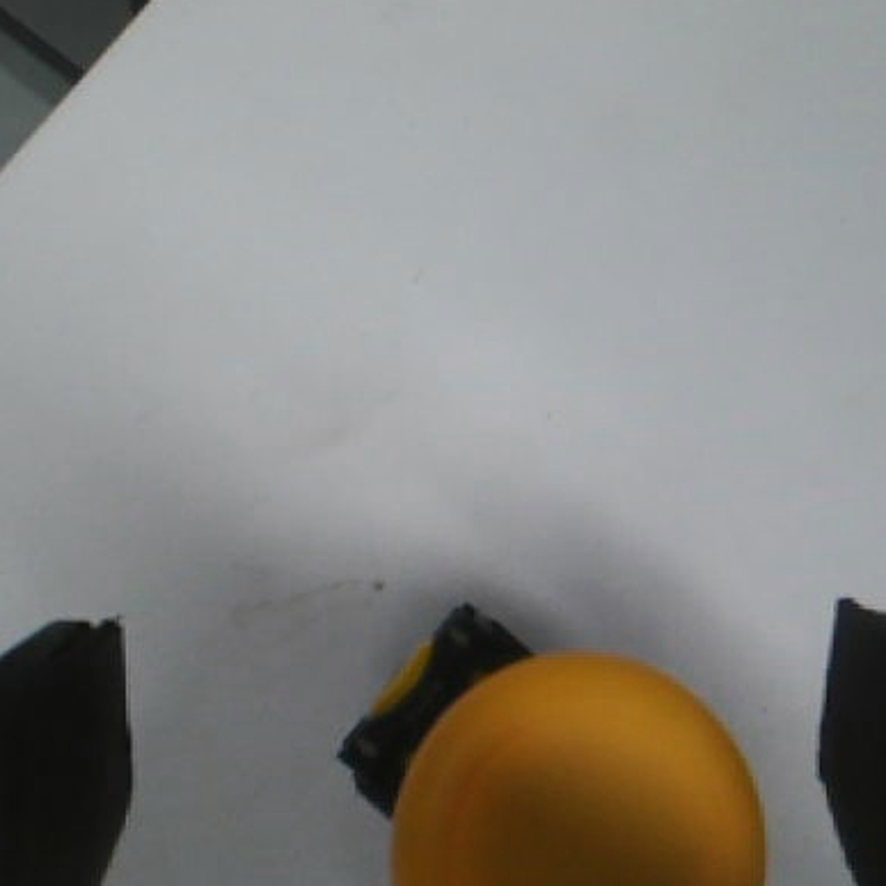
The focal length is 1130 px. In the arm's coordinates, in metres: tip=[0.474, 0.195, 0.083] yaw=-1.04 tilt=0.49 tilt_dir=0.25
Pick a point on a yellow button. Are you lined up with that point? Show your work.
Yellow button: at (578, 825)
Going straight down, the gripper lands at: (471, 757)
Offset right in the picture ≈ 0.009 m
Offset up in the picture ≈ -0.006 m
Picture right, in the arm's axes = (cos(yaw), sin(yaw)) = (cos(-1.04), sin(-1.04)) = (0.506, -0.862)
Picture up, in the arm's axes = (-sin(yaw), cos(yaw)) = (0.862, 0.506)
Move = offset right * picture right + offset up * picture up = 0.009 * (0.506, -0.862) + (-0.006) * (0.862, 0.506) = (-0.001, -0.011) m
Target = tip + move = (0.474, 0.195) + (-0.001, -0.011) = (0.473, 0.184) m
Length of the move = sqrt((-0.001)^2 + (-0.011)^2) = 0.011 m
Lined up (within 0.02 m)? 0.011 < 0.02, so yes
